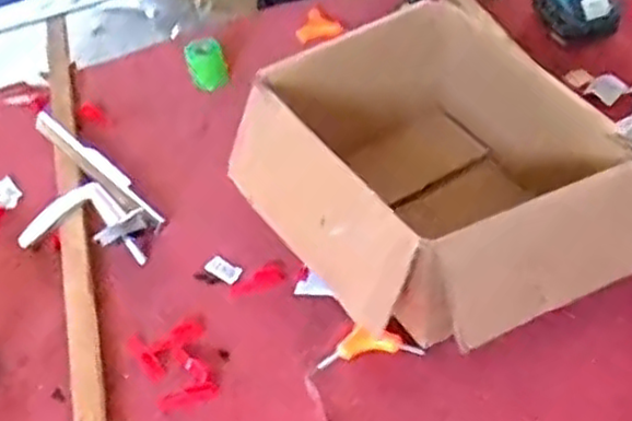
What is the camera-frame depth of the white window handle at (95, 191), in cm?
88.1
